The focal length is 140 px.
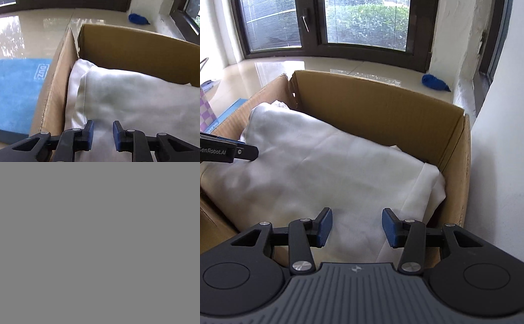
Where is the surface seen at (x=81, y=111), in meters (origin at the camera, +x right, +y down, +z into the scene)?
(-0.020, 0.033, 0.157)

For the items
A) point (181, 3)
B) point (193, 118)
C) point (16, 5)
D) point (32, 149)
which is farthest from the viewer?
point (16, 5)

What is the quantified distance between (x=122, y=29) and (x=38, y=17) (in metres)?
0.732

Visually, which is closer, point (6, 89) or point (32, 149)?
point (32, 149)

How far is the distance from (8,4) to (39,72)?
1001 millimetres

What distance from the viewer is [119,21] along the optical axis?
84.8 cm

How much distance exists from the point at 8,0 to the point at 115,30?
3.692 ft

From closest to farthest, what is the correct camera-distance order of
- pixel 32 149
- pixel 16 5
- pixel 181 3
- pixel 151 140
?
pixel 32 149 → pixel 151 140 → pixel 181 3 → pixel 16 5

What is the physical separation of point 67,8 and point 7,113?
876mm

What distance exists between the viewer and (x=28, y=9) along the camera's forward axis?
898 mm

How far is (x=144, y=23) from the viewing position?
905 mm

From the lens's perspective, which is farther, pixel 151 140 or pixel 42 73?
pixel 42 73

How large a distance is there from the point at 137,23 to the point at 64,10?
19.18 inches

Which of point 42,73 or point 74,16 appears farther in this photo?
point 74,16

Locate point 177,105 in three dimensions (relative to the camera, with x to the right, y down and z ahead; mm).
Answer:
(99, 31, 167)

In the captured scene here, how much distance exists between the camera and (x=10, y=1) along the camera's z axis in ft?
2.877

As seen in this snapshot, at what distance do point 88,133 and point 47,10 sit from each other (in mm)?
975

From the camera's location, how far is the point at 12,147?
66mm

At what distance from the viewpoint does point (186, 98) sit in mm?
172

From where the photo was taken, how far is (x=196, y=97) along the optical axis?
172mm

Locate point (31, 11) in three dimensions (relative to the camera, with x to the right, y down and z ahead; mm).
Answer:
(-479, -489, 855)

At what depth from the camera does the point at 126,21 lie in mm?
868

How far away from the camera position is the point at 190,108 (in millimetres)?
163
